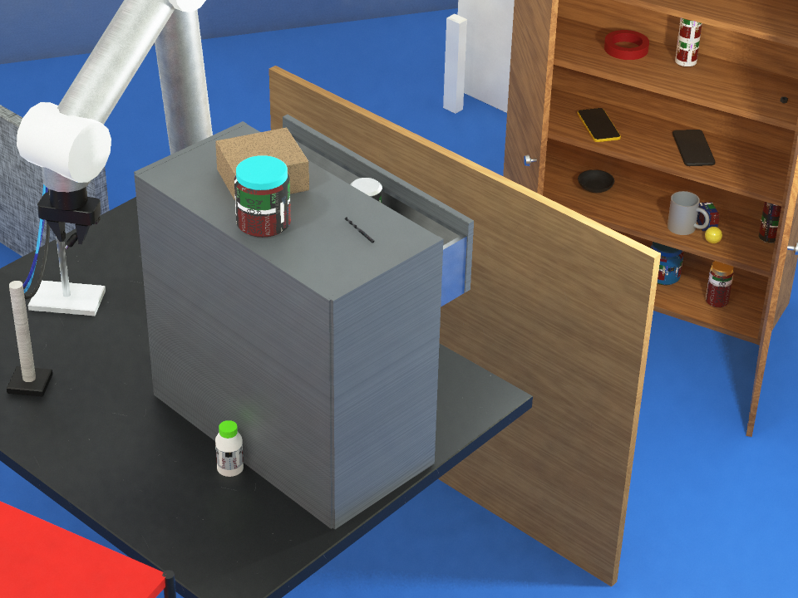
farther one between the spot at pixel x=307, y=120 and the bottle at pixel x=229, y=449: spot at pixel x=307, y=120
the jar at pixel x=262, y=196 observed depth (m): 2.60
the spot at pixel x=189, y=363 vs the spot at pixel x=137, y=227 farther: spot at pixel x=137, y=227
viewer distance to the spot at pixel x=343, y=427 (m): 2.69
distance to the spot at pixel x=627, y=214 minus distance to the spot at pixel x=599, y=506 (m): 0.83
